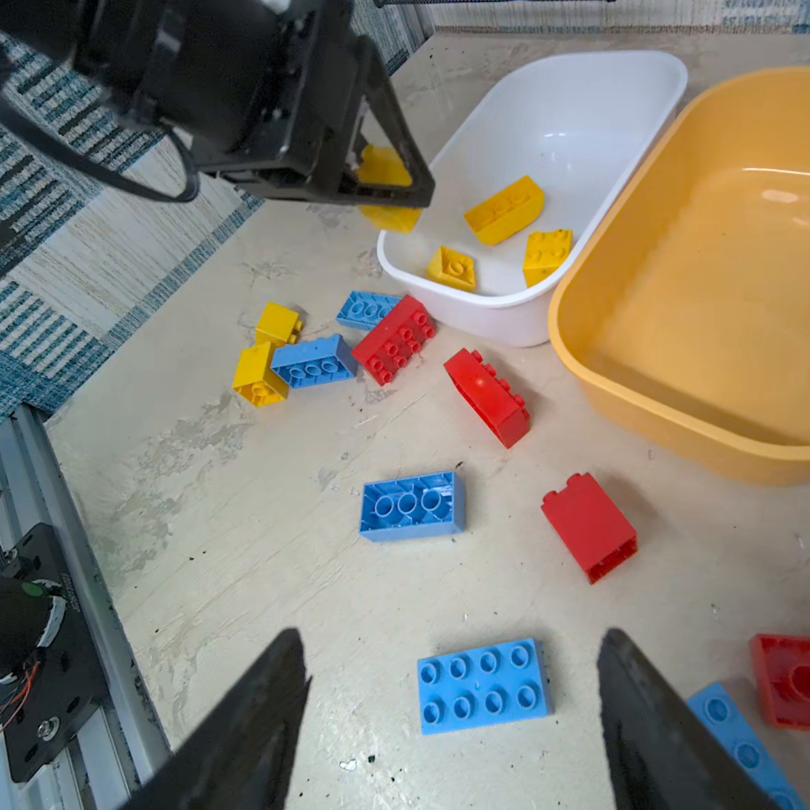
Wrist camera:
Relative to the gripper's fingertips, the closer of the long blue lego seen at (479, 687) and the yellow-orange plastic tub seen at (765, 290) is the long blue lego.
Between the studs-up blue brick seen at (710, 704) and the yellow lego seen at (506, 214), the one farther from the gripper's fingertips is the yellow lego.
